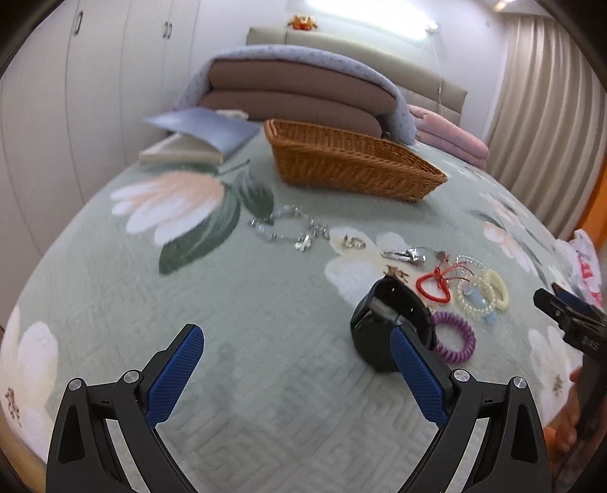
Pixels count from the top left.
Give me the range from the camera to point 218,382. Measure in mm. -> The depth is 119 millimeters.
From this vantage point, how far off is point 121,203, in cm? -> 22.7 centimeters.
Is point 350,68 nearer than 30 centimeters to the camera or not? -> No.
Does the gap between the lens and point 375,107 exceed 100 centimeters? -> No.
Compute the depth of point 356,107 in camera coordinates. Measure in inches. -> It's roughly 25.6 inches from the lens.
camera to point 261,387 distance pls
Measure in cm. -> Estimated at 12.2 centimeters.
